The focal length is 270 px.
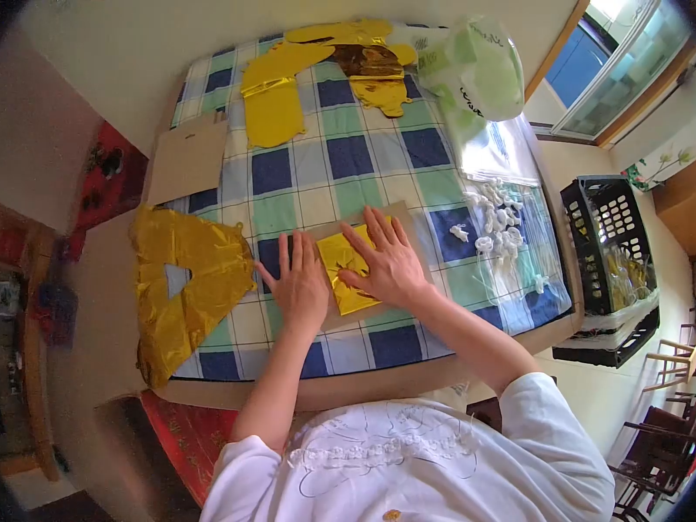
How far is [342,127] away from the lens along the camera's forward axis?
1.544ft

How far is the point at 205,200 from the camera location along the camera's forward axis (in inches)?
17.57

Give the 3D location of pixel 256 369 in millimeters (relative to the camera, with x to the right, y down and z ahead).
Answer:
(-147, 175, 389)

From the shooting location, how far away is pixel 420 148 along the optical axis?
0.46 metres

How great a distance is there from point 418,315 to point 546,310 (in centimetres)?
27.5

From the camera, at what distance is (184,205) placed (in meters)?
0.45

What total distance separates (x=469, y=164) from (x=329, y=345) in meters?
0.41

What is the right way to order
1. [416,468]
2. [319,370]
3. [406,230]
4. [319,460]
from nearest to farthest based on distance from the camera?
1. [416,468]
2. [319,460]
3. [319,370]
4. [406,230]

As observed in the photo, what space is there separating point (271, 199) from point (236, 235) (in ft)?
0.28

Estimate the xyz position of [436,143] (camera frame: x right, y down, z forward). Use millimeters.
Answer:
(171, -228, 462)

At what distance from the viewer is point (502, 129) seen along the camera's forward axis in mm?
478

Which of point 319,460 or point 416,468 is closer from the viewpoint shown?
point 416,468

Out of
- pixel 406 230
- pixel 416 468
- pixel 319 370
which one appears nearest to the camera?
pixel 416 468

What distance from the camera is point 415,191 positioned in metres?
0.44

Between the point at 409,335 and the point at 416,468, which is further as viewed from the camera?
the point at 409,335

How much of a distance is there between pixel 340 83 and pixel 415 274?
44.5cm

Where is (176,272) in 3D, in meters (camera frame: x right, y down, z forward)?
(-0.320, 0.022, 0.425)

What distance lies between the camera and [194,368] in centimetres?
38.7

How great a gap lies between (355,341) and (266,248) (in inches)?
8.08

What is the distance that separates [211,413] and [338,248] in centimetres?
59.2

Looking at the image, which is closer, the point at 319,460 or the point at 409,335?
the point at 319,460

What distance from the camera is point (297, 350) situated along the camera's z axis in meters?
0.35

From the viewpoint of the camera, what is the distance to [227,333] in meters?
0.40
